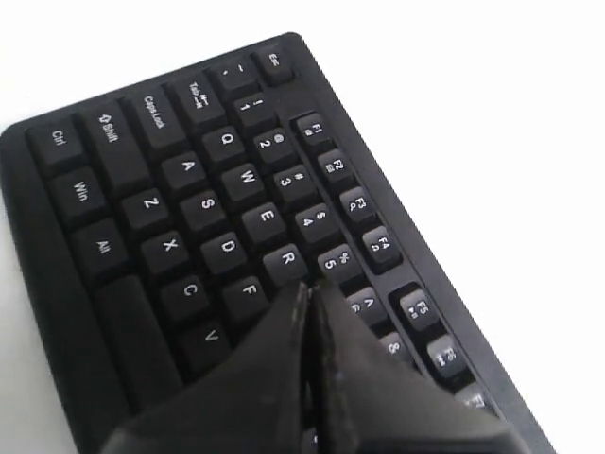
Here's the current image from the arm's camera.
### The keyboard seen at x=168, y=198, left or right of the fingertips, and how much?
Left 2.1 inches.

### How far in front of the end effector tip, along its axis, is the keyboard seen at x=168, y=198?
Approx. 2.8 inches.

### My hand camera: how far up or down to the keyboard seen at x=168, y=198 from my aim?
Up 0.5 inches.

